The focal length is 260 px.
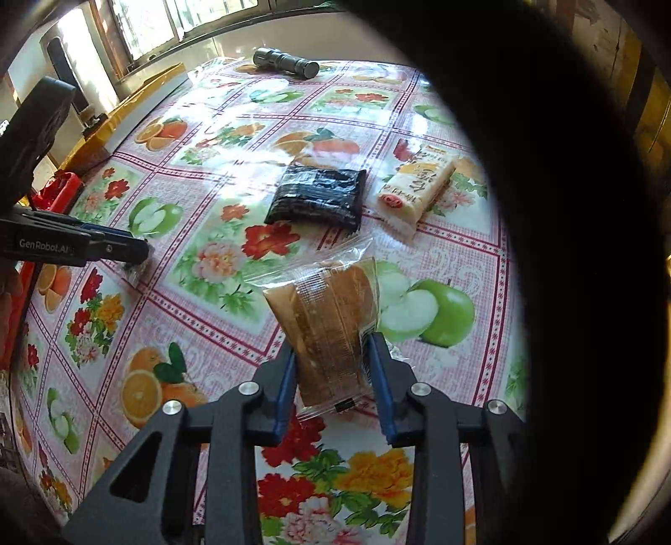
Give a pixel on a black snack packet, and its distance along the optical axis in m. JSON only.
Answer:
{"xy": [318, 196], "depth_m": 0.168}

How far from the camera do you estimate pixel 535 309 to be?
0.13 m

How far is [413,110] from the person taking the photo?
0.818ft

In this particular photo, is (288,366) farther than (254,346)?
No

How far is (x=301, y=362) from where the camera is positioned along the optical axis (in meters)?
0.10

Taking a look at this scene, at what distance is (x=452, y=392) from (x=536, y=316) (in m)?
0.08

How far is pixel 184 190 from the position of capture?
21.4cm

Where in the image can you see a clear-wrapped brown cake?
[329,323]

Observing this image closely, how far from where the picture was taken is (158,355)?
0.465ft

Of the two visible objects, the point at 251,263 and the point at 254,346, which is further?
the point at 251,263

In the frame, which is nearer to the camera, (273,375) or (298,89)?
(273,375)

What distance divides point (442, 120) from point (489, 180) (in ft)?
0.35

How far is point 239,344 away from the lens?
0.468 ft

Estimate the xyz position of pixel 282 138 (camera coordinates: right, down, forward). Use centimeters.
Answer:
(-5.2, -14.3, 23.7)

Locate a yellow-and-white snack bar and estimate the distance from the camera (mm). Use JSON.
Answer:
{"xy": [417, 186], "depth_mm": 164}

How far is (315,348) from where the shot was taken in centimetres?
10.2

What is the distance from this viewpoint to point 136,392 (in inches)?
5.10

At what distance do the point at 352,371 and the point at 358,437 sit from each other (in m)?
0.04

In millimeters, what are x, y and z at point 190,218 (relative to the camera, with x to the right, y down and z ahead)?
(-123, -50, 194)

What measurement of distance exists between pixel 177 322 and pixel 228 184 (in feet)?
0.42
